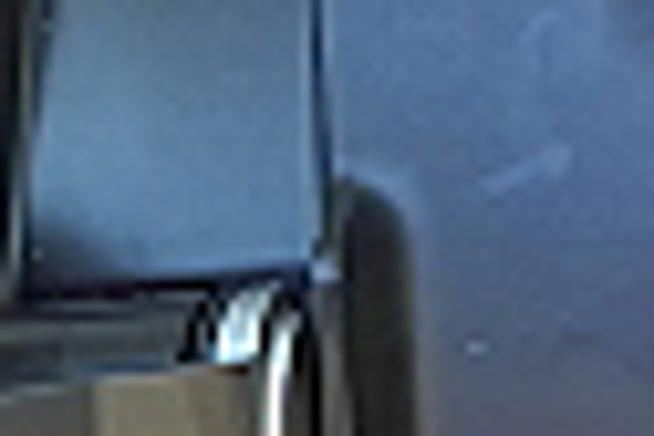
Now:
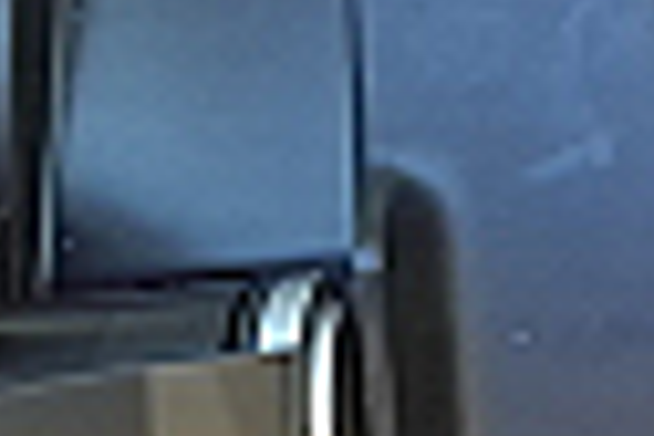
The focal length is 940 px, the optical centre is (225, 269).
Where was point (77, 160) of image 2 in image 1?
[46, 169]
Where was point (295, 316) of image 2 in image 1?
[253, 326]
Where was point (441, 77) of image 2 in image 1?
[400, 90]
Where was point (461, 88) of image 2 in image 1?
[421, 101]
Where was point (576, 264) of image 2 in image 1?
[530, 276]
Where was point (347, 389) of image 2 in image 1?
[305, 399]
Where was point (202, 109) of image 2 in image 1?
[168, 118]
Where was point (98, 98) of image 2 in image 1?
[66, 107]
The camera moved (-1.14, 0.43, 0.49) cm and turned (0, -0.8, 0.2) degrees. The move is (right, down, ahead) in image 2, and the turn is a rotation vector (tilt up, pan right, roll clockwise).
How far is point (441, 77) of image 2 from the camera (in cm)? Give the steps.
Match in image 1: (400, 90)
Lens distortion: small
Corrected for the turn = (400, 90) rotated by (0, 0.8, -0.2) degrees = (413, 89)
Parallax in x = 413 − 441 = -28 px
Pixels from centre = 413 − 225 = 188 px
Depth = (focal length × move right − pixels from centre × move ahead) / parallax = (940 × (-1.14) − 188 × 0.49) / (-28) = (-1071.6 − 92.12) / (-28) = -1163.72 / (-28) = 41.6 cm
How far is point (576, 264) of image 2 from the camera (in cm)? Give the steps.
Match in image 1: (530, 276)
Lens distortion: small
Corrected for the turn = (530, 276) rotated by (0, 0.8, -0.2) degrees = (545, 275)
Parallax in x = 545 − 576 = -31 px
Pixels from centre = 545 − 225 = 320 px
Depth = (focal length × move right − pixels from centre × move ahead) / parallax = (940 × (-1.14) − 320 × 0.49) / (-31) = (-1071.6 − 156.8) / (-31) = -1228.4 / (-31) = 39.6 cm
